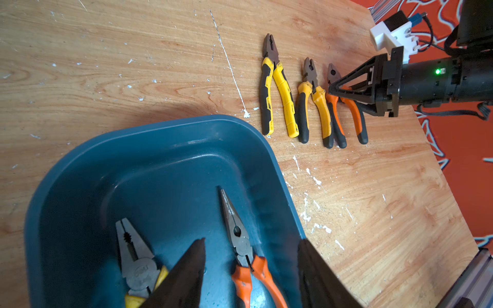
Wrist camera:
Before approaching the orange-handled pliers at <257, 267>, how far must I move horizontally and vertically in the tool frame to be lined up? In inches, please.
0.4 inches to the right; 3.6 inches down
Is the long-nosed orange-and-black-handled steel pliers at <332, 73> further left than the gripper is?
No
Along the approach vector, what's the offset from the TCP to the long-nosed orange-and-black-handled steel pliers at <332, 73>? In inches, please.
12.4 inches
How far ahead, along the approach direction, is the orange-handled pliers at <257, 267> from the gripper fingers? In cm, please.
4.3 centimeters
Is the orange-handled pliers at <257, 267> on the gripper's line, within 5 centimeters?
No
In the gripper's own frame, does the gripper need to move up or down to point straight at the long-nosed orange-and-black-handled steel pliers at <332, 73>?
Up
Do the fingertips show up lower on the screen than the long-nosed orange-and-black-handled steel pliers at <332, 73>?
Yes
